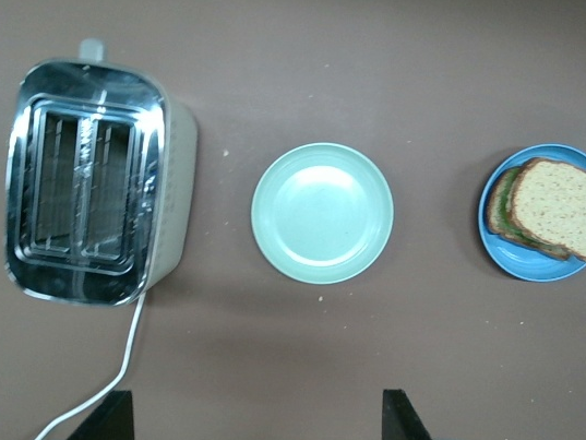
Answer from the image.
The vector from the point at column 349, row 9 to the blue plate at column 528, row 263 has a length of 449 millimetres.
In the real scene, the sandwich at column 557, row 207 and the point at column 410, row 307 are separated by 241 millimetres, point to point.
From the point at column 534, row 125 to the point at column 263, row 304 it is 476 millimetres.
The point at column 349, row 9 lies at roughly 601 millimetres from the camera.
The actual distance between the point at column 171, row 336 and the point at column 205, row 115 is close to 327 millimetres.
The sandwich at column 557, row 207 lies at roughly 576 millimetres from the camera.
